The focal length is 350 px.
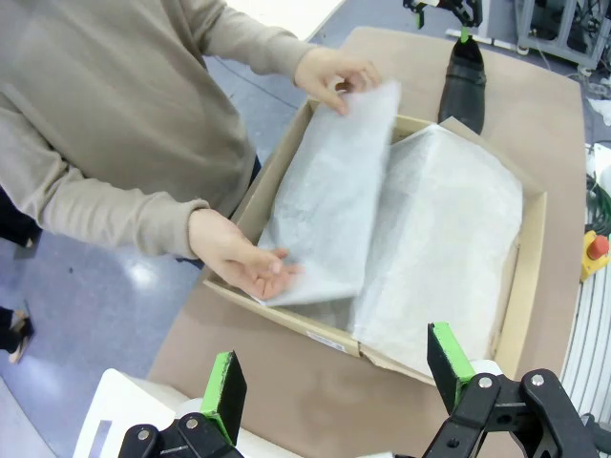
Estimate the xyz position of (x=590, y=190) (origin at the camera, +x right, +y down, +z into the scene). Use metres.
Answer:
(0.640, -0.100, 0.588)

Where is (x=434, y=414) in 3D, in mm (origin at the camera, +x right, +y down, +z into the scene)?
(176, 246, 407)

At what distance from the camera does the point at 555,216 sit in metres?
0.48

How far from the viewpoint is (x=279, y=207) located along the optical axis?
507mm

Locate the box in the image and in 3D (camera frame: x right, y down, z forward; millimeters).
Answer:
(521, 287), at (314, 77, 434)

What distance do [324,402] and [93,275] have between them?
1914mm

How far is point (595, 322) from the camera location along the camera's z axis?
1.635ft

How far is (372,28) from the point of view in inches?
30.81

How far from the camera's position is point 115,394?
1.223 ft

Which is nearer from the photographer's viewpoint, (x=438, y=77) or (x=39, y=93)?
(x=39, y=93)

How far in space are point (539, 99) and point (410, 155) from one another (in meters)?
0.42

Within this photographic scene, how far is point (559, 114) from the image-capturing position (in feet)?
1.85

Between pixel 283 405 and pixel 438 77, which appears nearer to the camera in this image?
pixel 283 405

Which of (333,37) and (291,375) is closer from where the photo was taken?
(291,375)

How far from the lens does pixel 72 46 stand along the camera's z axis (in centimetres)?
32.9

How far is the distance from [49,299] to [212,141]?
209.1cm

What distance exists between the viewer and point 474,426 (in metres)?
0.07

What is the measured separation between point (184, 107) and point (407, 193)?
369 millimetres

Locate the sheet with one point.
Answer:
(333, 200)
